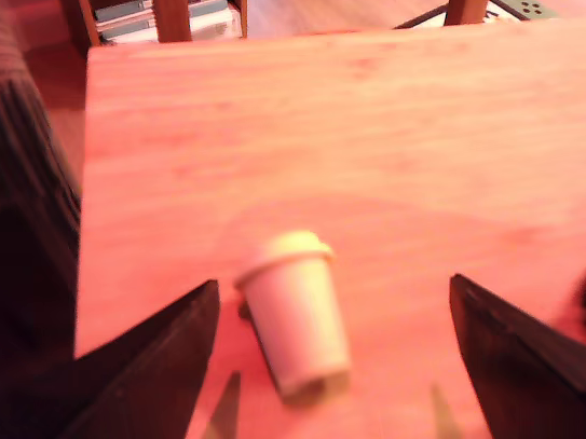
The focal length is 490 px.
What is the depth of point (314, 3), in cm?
159.5
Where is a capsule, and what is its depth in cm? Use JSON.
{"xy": [294, 312], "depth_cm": 15.2}
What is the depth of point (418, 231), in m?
0.212
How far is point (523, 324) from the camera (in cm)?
9.7
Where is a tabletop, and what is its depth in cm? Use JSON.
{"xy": [419, 149], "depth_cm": 24.4}
